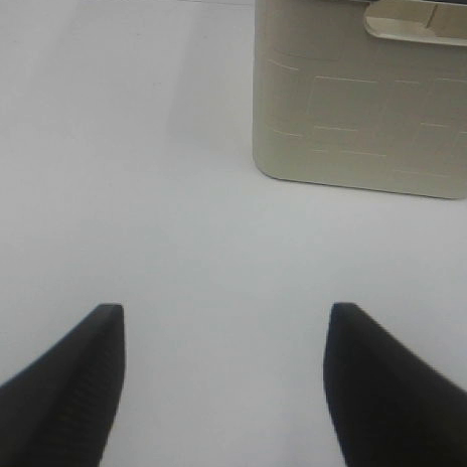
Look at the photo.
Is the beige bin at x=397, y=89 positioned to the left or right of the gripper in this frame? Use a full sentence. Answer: From the hand's current position, the beige bin at x=397, y=89 is to the right.
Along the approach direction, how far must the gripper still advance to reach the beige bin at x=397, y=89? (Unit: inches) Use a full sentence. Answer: The fingertips would come level with the beige bin at x=397, y=89 after a forward move of 10.7 inches.
